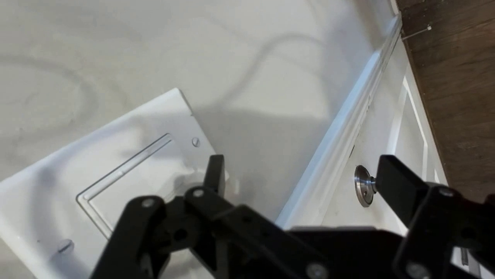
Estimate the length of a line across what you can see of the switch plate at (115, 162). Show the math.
Actual span ≈ 12.3 cm
Edges: (11, 248), (208, 140)
Apparent span = √((208 - 11)² + (248 - 140)²) = 225 px
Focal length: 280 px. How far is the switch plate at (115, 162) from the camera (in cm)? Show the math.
Depth = focal length · actual span / apparent span = 280 · 12.3 / 225 = 15.3 cm
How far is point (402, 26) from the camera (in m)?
1.180
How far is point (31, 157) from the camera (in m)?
0.132
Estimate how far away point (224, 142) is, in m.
0.233
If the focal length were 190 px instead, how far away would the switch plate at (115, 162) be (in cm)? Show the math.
Depth = focal length · actual span / apparent span = 190 · 12.3 / 225 = 10.4 cm
